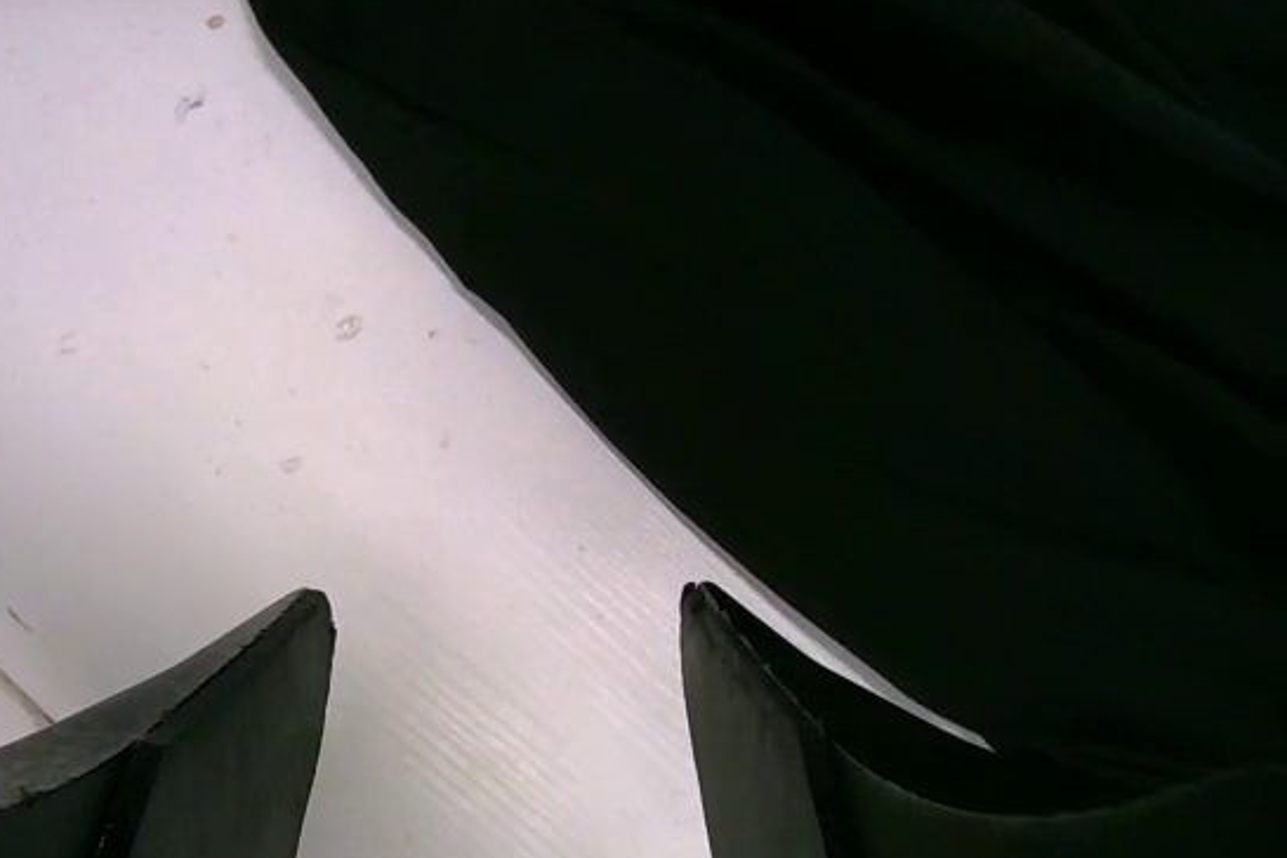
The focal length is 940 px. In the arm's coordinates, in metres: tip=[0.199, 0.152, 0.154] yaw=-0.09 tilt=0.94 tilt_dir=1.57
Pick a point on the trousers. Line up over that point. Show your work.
Trousers: pixel (840, 267)
Spot straight below the gripper: (576, 577)
Error right in the image ≈ 0.075 m
Error up in the image ≈ 0.084 m
Image right, in the arm's axes = (cos(yaw), sin(yaw)) = (cos(-0.09), sin(-0.09)) = (0.996, -0.090)
Image up, in the arm's axes = (-sin(yaw), cos(yaw)) = (0.090, 0.996)
Move = error right · image right + error up · image up = 0.075 · (0.996, -0.090) + 0.084 · (0.090, 0.996) = (0.082, 0.077) m
New position = tip + move = (0.199, 0.152) + (0.082, 0.077) = (0.281, 0.229) m
Distance to move = √(0.082² + 0.077²) = 0.112 m
Lined up already (within 0.02 m)? 0.112 ≥ 0.02, so no
